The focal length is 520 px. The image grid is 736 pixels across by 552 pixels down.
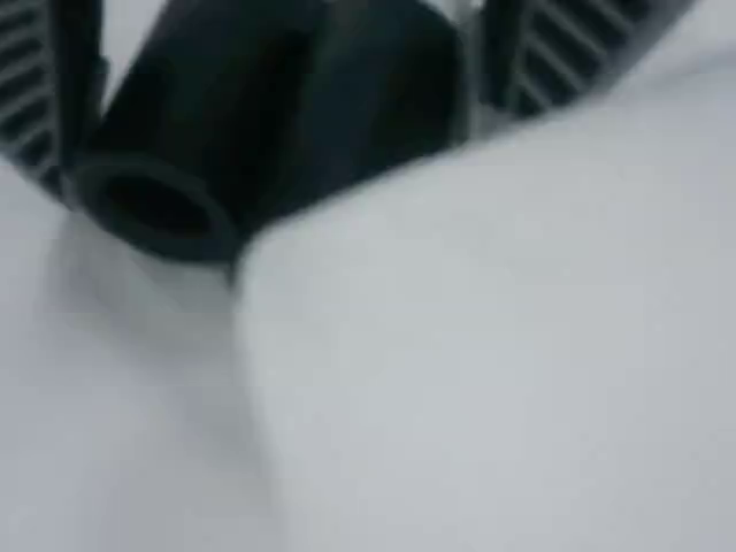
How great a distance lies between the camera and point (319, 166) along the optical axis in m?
0.086

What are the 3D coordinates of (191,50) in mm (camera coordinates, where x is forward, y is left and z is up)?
(85, 28, 35)

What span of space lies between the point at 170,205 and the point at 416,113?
4.8 centimetres

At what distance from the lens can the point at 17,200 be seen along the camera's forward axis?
116mm

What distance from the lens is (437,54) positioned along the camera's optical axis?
0.309 ft

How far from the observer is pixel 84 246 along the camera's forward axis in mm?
118

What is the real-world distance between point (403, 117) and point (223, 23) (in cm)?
3.3

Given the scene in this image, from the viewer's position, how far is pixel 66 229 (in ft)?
0.384

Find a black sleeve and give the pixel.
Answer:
(231, 151)

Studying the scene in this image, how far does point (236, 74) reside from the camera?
85 mm

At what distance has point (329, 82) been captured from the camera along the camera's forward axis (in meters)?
0.089

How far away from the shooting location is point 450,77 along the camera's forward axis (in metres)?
0.097

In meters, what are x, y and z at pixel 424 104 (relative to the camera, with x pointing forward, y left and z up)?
(0.093, -0.011, 0.029)

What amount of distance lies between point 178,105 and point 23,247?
6.5 centimetres
